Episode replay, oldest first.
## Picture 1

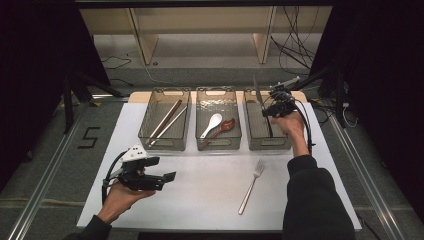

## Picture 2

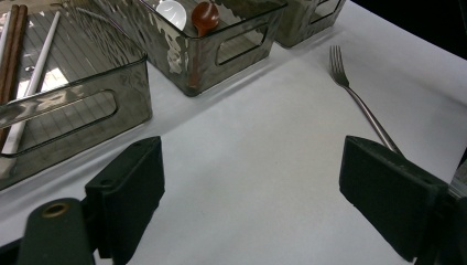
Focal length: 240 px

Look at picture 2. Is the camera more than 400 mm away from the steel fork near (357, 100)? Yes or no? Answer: no
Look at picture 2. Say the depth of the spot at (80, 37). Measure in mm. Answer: 302 mm
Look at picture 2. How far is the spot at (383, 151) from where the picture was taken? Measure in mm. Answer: 81 mm
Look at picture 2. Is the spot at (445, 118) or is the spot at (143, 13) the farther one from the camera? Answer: the spot at (445, 118)
